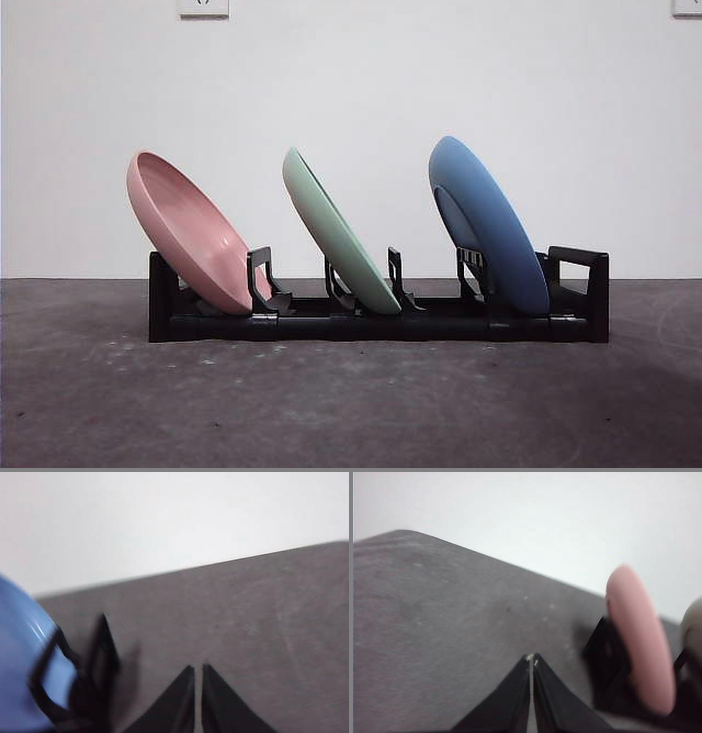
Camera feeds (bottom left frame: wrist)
Query: How far are the gripper fingertips from the blue plate at pixel (0, 649)? Tell me briefly.
Result: That's about 314 mm.
